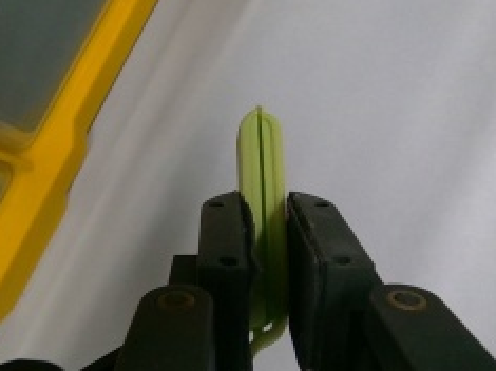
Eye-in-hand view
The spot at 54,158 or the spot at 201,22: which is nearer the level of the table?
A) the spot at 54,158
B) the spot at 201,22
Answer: B) the spot at 201,22
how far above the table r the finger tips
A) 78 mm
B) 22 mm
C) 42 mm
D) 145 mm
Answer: A) 78 mm
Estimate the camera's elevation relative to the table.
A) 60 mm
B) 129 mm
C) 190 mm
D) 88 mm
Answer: C) 190 mm
